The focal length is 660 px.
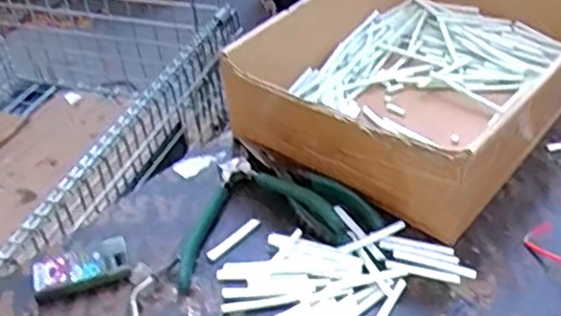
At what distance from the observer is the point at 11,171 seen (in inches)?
51.70

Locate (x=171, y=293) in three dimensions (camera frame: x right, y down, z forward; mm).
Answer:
(-78, 97, 481)

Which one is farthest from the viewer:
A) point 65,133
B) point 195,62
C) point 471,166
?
point 65,133

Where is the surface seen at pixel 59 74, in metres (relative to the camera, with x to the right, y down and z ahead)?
(-0.505, -0.191, 1.534)

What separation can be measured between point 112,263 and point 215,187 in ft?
0.355

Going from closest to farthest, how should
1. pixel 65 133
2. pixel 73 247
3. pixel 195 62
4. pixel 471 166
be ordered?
pixel 471 166
pixel 73 247
pixel 195 62
pixel 65 133

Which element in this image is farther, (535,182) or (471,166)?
(535,182)

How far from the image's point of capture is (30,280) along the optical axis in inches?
19.21

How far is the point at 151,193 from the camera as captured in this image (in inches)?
21.91

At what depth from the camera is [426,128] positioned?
0.601 metres

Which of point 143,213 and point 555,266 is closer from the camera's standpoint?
point 555,266

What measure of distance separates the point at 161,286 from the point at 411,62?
361 mm

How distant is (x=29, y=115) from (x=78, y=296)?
112.7cm

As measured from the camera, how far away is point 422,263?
488 mm

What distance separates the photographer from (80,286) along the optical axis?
0.486m

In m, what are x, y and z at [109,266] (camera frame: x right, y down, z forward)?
(-0.124, 0.079, 0.489)

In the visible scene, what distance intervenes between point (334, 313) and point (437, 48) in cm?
35.9

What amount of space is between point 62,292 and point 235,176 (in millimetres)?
161

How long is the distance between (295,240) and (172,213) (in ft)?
0.351

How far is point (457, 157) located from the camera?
17.50 inches

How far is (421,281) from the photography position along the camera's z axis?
0.474 metres

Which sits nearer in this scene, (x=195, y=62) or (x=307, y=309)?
(x=307, y=309)

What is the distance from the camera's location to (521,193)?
536 millimetres
